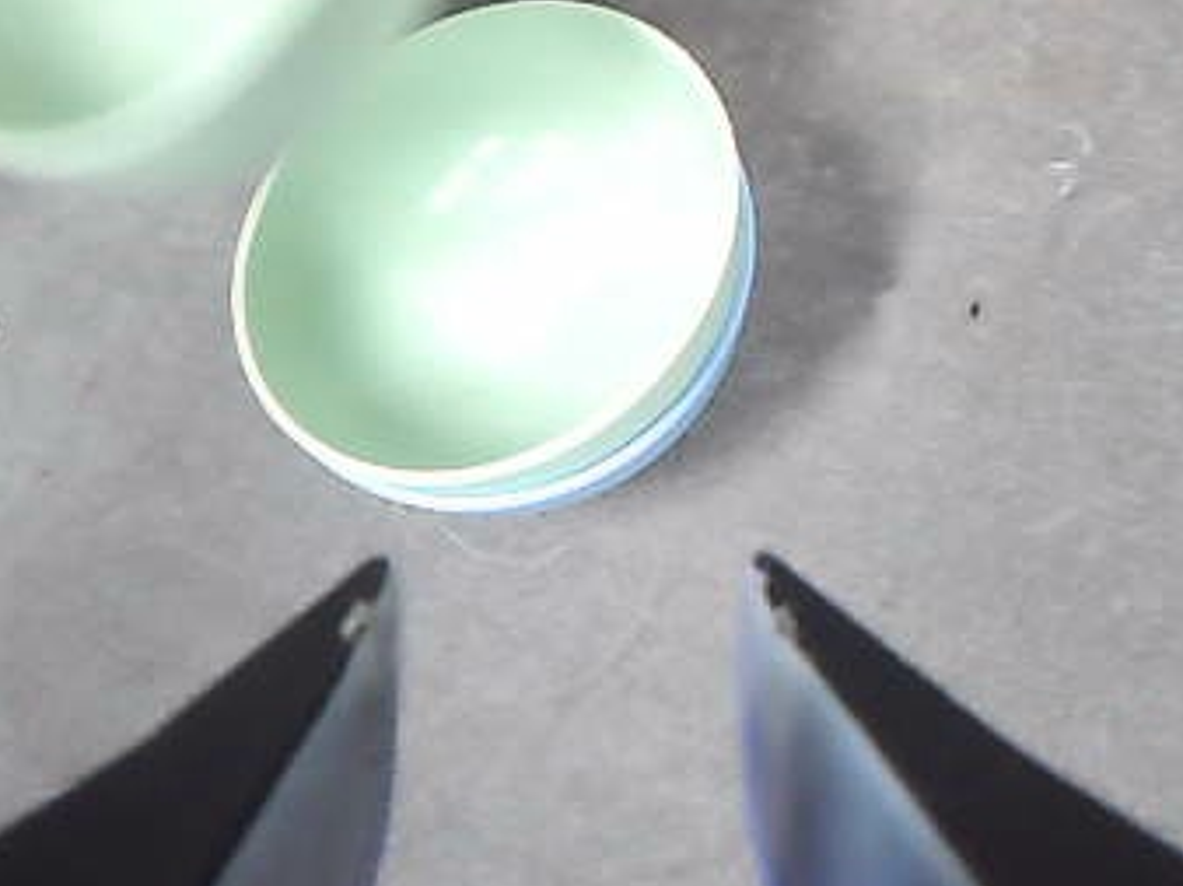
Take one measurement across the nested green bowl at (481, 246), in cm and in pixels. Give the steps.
Real size ≈ 12.9 cm
Edges: (316, 458), (702, 72)
Apparent size = √((702 - 316)² + (458 - 72)²) = 546 px
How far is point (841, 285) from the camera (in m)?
0.43
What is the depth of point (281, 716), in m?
0.10
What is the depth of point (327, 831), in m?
0.10
